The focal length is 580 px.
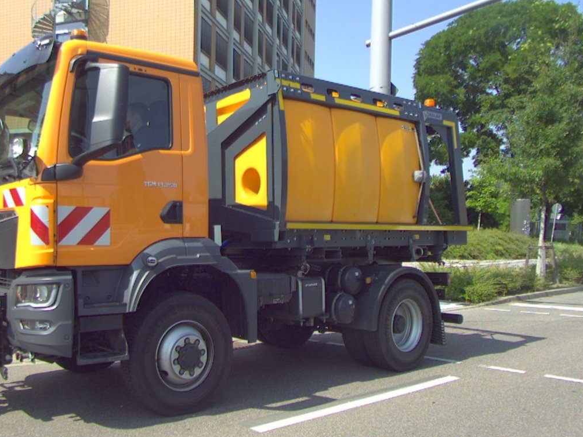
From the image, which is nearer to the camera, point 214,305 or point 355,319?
point 214,305

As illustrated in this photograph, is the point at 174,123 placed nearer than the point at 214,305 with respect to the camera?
Yes

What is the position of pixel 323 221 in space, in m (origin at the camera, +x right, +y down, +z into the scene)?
(0.31, 0.03, 5.96)

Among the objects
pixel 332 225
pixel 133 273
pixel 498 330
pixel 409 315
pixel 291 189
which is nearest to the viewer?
pixel 133 273

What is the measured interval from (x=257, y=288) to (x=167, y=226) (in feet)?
3.47

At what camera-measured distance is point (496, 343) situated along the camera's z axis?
8.66 m

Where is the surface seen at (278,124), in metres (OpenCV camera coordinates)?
(-0.14, -0.88, 5.77)

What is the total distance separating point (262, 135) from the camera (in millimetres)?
5974

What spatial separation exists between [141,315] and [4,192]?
153 centimetres

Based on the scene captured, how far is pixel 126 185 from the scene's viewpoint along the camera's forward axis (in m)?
4.44

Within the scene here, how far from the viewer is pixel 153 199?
15.1 feet

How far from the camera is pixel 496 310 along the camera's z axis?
12483 mm

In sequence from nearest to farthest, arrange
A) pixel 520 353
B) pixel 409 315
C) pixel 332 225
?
1. pixel 332 225
2. pixel 409 315
3. pixel 520 353

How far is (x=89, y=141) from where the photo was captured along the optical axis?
20.8ft

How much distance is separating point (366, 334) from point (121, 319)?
3.10m

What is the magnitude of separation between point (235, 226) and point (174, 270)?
0.94m

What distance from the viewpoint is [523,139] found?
19895 mm

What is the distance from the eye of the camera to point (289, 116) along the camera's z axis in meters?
5.71

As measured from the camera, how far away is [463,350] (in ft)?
26.5

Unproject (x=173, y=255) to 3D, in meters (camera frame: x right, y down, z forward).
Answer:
(-0.96, 0.29, 4.58)

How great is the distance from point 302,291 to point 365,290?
96cm

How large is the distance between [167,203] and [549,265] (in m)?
17.5

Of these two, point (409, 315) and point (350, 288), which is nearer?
point (350, 288)
